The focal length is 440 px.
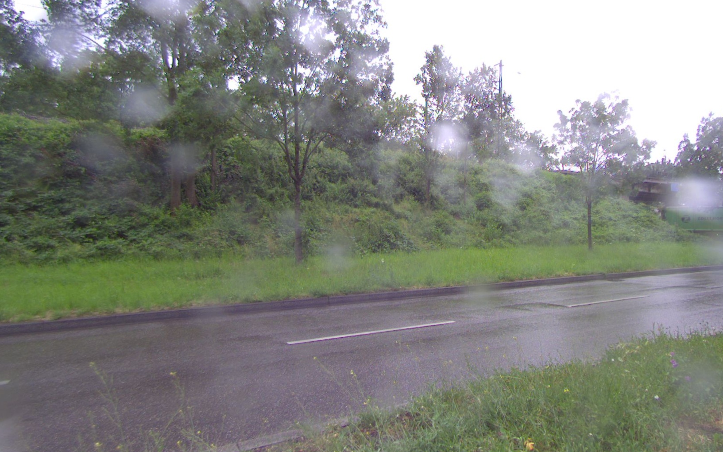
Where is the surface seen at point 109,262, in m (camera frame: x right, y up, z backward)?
(-6.80, -0.95, -12.28)

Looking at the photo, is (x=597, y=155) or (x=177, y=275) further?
(x=597, y=155)

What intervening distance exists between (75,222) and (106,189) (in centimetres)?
278

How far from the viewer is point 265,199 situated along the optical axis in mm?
19610

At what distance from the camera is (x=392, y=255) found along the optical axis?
51.0 ft

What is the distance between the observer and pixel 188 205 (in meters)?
17.9

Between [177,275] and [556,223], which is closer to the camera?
[177,275]

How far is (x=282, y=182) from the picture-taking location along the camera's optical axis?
21396mm

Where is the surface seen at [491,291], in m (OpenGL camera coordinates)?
(3.70, -1.81, -12.23)

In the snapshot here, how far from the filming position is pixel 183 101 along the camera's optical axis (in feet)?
35.5

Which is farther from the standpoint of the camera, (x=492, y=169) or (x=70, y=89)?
(x=492, y=169)

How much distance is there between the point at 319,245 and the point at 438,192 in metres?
10.6

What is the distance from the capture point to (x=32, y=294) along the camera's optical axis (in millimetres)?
8523

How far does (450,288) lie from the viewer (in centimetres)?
1131

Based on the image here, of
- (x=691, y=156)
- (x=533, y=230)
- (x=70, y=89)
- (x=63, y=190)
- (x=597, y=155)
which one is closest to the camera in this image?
(x=70, y=89)

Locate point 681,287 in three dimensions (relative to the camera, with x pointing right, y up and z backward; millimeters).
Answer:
(8027, -1500, -10483)

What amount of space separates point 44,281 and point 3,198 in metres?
8.09

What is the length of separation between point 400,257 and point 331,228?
180 inches

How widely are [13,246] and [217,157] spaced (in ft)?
27.3

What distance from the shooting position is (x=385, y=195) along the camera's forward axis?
74.5 ft

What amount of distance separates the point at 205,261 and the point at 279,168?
8653 millimetres

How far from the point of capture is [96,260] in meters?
13.0

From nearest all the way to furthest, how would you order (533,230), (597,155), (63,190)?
(63,190)
(597,155)
(533,230)
